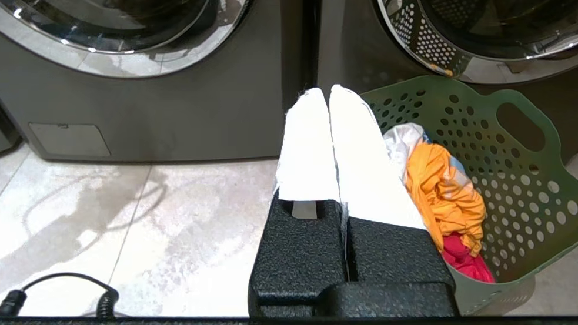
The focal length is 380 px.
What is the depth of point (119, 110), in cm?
80.1
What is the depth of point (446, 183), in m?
0.716
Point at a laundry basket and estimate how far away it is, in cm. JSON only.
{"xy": [541, 218], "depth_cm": 64.7}
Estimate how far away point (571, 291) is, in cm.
76.0
